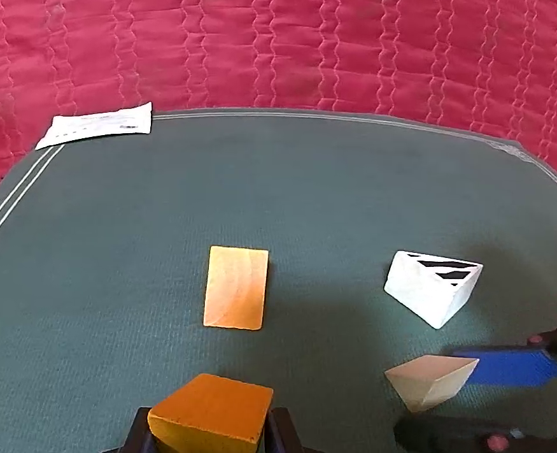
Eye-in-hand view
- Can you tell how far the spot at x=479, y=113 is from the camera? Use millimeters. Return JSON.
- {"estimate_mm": 649}
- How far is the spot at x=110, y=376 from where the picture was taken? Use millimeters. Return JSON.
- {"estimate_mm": 157}
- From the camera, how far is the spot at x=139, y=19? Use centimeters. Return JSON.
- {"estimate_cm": 49.3}
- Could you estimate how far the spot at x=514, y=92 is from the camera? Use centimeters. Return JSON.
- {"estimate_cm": 63.6}
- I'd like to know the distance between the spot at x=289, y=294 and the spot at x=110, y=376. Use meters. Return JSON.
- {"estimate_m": 0.107}
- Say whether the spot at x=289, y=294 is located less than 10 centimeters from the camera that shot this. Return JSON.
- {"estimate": false}
